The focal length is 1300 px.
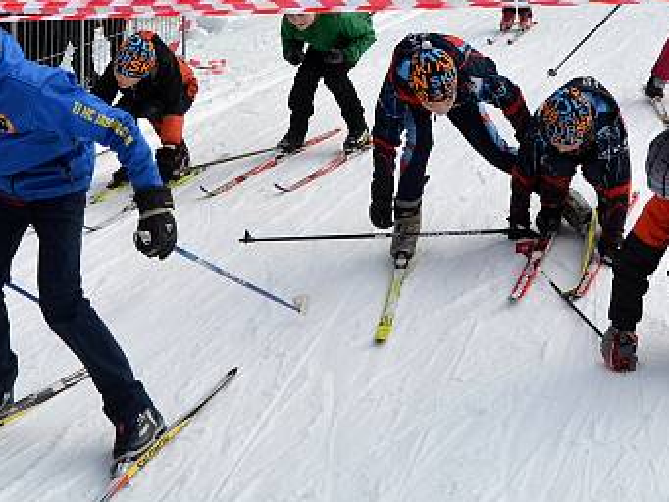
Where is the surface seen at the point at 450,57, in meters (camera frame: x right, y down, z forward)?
(0.54, -0.90, 5.99)

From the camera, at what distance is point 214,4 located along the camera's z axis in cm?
761

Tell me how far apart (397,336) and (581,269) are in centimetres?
103

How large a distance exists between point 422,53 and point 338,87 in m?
2.30

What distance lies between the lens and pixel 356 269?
6571 mm

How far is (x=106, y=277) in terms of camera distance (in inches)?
264

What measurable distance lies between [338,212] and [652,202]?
2738 mm

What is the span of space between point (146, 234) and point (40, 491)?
1.04 metres

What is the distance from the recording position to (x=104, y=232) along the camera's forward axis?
7.29m

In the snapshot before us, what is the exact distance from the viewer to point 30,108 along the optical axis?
4.35 metres

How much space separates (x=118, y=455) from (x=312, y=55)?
4003 mm

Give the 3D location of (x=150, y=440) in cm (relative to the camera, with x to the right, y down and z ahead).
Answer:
(-67, 68, 477)

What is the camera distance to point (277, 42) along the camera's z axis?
1165 cm

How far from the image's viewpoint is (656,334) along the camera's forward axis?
218 inches

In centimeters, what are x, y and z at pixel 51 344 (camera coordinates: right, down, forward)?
(-126, 41, 589)

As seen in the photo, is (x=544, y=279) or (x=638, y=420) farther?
(x=544, y=279)

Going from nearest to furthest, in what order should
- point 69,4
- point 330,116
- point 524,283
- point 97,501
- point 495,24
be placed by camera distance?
point 97,501 → point 524,283 → point 69,4 → point 330,116 → point 495,24

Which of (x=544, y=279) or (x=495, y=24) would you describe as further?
(x=495, y=24)

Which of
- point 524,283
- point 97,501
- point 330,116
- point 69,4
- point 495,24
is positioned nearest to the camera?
point 97,501

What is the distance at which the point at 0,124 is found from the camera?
4.36 metres

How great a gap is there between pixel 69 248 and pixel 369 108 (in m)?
5.26

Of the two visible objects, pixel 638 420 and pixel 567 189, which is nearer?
pixel 638 420

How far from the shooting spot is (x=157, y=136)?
27.7 ft
